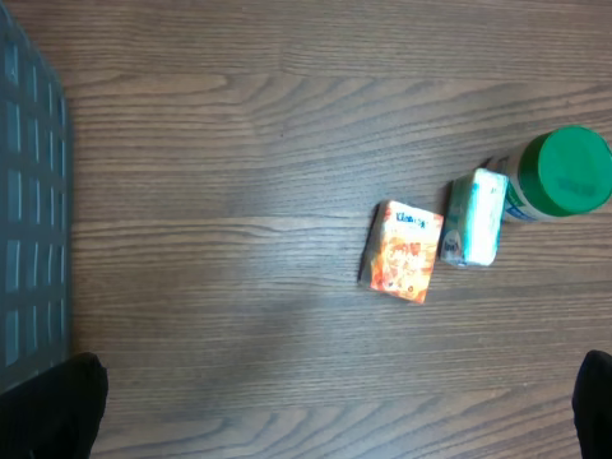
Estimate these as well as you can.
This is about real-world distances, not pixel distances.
(1) Tell me how far it is between point [148, 119] and point [360, 434].
Solution: Approximately 12.5 inches
(2) Guess how far point [148, 119] is from the lens.
Solution: Approximately 13.7 inches
(3) how far away is point [329, 284] from the camera in this shot
Solution: Approximately 13.9 inches
